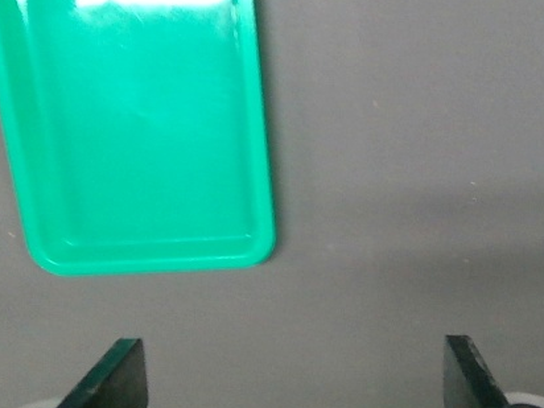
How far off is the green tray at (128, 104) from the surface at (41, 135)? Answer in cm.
10.0 cm
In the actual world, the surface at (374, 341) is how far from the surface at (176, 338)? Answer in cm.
22.8 cm
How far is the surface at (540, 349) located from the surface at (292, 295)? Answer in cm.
28.9 cm
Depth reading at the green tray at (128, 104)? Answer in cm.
54.6 cm
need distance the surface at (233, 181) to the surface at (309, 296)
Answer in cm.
15.4 cm
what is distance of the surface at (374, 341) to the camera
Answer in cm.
58.2 cm
